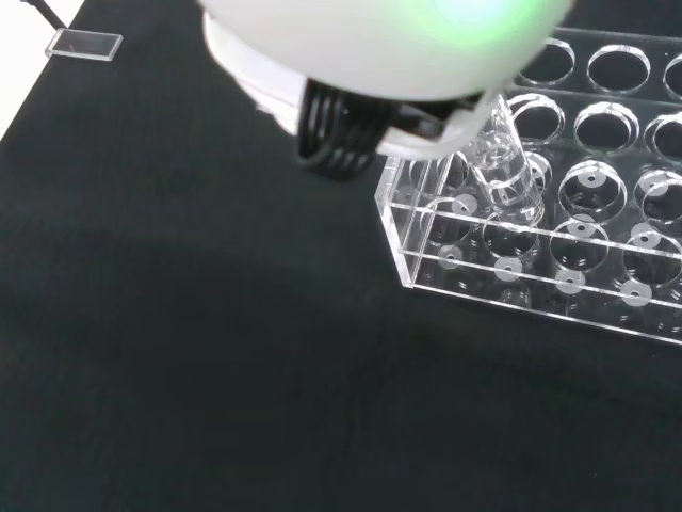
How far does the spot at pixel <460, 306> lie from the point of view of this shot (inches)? Maybe 10.5 inches.
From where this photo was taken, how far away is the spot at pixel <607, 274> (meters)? About 0.257 meters.
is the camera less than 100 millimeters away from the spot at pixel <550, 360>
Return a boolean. False
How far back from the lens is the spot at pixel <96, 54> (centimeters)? 37.8 centimeters.
